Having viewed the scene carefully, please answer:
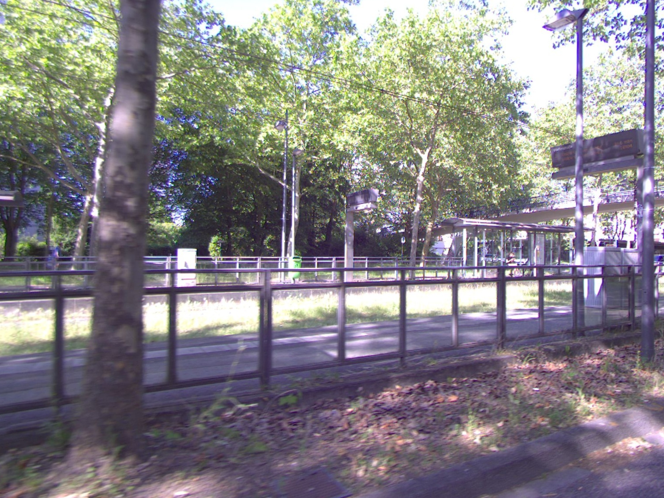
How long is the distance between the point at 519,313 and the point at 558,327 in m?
1.92

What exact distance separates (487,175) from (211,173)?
2289 centimetres

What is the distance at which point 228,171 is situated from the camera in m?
32.9

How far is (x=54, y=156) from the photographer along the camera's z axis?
86.6 feet

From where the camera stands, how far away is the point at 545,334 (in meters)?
5.68

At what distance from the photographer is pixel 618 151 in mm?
7435

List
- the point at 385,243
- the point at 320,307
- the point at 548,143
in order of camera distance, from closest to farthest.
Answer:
1. the point at 548,143
2. the point at 320,307
3. the point at 385,243

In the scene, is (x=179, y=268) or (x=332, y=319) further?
(x=332, y=319)

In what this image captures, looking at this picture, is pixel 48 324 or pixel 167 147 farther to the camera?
pixel 167 147

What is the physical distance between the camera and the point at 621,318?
6215 millimetres

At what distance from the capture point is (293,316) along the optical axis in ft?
29.9

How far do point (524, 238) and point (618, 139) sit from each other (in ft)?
53.3

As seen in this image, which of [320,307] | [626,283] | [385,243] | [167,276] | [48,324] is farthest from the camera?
[385,243]

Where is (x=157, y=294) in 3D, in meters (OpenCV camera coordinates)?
(-1.27, 0.32, 3.28)

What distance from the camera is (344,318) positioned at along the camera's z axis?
867cm

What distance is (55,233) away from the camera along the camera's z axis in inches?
1681

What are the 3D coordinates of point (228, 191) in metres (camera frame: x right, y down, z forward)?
(-8.45, -4.51, 36.49)

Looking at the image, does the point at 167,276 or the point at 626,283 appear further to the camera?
the point at 626,283

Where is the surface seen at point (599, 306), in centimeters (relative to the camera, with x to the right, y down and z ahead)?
(378, 79, 593)

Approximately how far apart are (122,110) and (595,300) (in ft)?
20.8

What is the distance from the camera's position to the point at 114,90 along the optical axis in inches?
102

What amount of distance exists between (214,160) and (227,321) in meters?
30.6

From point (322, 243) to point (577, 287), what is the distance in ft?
121
